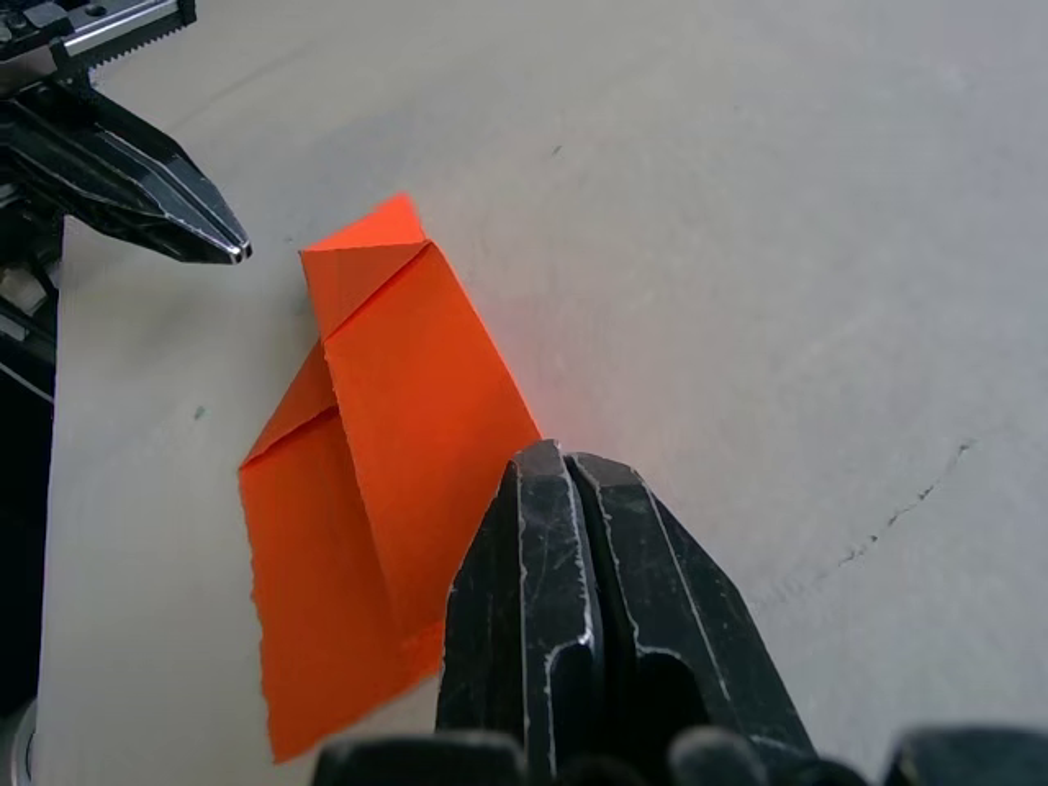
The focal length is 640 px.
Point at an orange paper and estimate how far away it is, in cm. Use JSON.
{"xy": [372, 470], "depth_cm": 12.3}
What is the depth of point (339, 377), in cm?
14.0
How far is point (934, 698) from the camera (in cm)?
9.3
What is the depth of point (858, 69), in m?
0.17
